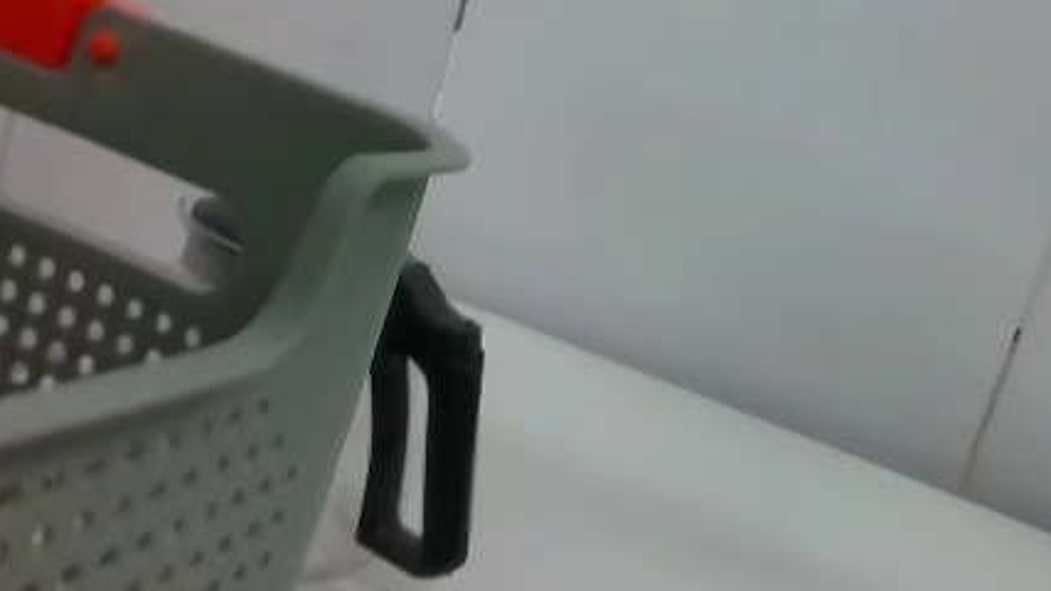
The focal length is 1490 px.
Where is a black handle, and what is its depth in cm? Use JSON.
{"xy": [427, 336], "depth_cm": 51.0}
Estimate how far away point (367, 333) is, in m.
0.335
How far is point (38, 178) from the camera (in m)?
0.616
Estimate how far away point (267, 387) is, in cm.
29.9
